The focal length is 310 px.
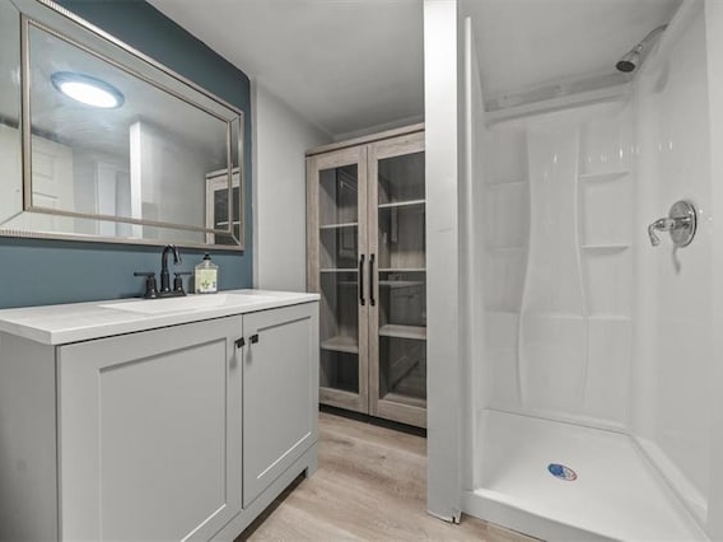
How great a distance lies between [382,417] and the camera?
2.01m

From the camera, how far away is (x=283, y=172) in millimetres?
2110

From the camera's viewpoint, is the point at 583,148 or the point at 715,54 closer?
the point at 715,54

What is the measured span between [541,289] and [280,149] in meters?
2.01

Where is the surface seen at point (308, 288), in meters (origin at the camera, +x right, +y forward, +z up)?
(-0.40, 2.31, -0.13)

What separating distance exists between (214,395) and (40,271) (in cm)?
73

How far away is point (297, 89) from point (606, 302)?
2390 mm

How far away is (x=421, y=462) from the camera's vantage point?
162 centimetres

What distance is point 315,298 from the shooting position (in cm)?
147

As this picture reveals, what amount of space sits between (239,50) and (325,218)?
1097 millimetres

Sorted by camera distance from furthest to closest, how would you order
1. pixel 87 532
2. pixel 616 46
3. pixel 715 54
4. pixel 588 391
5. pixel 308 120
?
pixel 308 120
pixel 588 391
pixel 616 46
pixel 715 54
pixel 87 532

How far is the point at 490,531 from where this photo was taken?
1210 mm

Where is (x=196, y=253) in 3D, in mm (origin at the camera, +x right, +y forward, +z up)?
(-853, 1579, 88)

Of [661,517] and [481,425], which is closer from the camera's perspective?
[661,517]

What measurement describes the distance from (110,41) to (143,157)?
433mm

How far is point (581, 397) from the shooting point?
1.97m

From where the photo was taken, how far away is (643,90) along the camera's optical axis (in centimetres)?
172

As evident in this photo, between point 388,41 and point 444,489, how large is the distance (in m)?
2.12

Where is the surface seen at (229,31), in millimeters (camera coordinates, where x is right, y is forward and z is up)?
(-660, 1533, 1199)

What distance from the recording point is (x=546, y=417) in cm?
204

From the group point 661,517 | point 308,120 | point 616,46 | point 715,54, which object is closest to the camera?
point 715,54

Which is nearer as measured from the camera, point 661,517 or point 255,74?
point 661,517

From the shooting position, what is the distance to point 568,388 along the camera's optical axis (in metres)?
2.01
